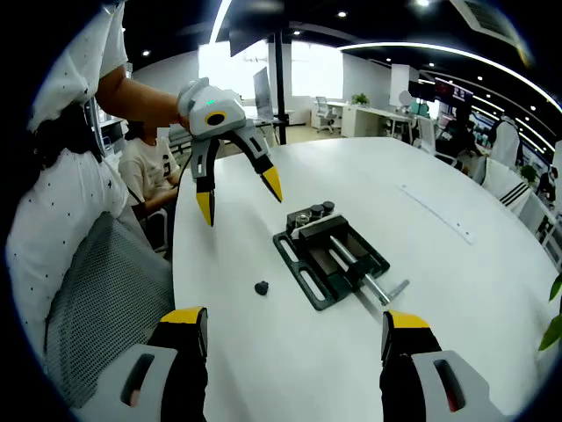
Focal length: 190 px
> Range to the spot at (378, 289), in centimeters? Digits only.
19.6
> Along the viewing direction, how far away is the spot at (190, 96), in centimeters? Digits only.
18.0
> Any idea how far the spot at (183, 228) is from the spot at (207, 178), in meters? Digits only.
0.173
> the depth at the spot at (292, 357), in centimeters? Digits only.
17.0
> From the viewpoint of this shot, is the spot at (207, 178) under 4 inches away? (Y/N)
N.
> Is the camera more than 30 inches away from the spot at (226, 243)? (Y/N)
N.
